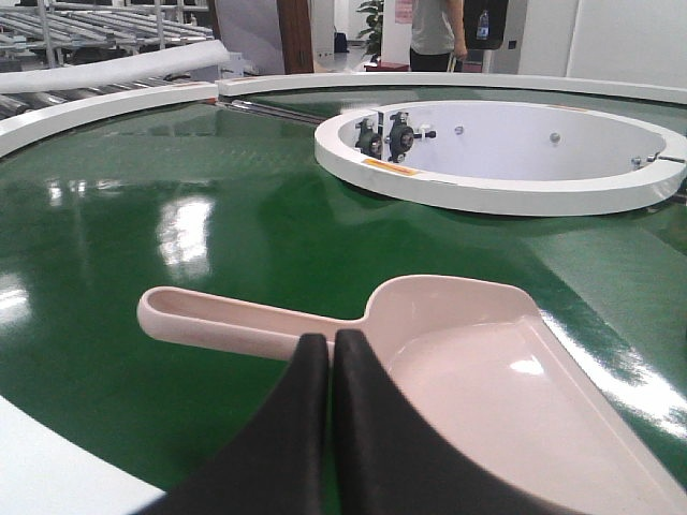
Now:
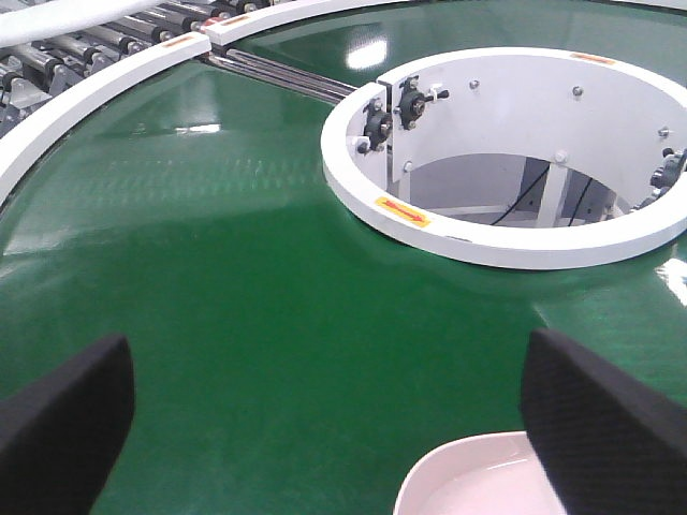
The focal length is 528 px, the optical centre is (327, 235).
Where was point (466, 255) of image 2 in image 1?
[450, 202]
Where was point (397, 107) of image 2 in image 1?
[388, 137]
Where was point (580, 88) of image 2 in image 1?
[557, 134]
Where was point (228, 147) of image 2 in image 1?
[225, 145]
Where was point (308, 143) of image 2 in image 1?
[302, 146]
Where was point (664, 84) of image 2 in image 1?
[633, 121]
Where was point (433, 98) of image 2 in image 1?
[421, 136]
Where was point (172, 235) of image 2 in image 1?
[160, 185]
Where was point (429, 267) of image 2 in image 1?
[414, 213]
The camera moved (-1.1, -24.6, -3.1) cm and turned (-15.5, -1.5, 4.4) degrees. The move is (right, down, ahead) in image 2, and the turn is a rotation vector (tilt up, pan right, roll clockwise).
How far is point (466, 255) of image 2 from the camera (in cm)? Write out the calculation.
Same point in image 1: (450, 202)
Lens distortion: small
Without the rotation = (450, 202) rotated by (15.5, 1.5, -4.4) degrees = (464, 41)
Parallax in y = 41 - 255 = -214 px
Pixels from centre = 41 - 235 = -194 px
Depth = (focal length * move down - pixels from centre * move ahead) / parallax = (528 * (-24.6) - (-194) * (-3.1)) / (-214) = (-12988.8 - 601.4) / (-214) = -13590.2 / (-214) = 63.5 cm
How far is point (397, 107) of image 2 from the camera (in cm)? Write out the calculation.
Same point in image 1: (388, 137)
Lens distortion: small
Without the rotation = (388, 137) rotated by (15.5, 1.5, -4.4) degrees = (394, -29)
Parallax in y = -29 - 107 = -136 px
Pixels from centre = -29 - 235 = -264 px
Depth = (focal length * move down - pixels from centre * move ahead) / parallax = (528 * (-24.6) - (-264) * (-3.1)) / (-136) = (-12988.8 - 818.4) / (-136) = -13807.2 / (-136) = 101.5 cm
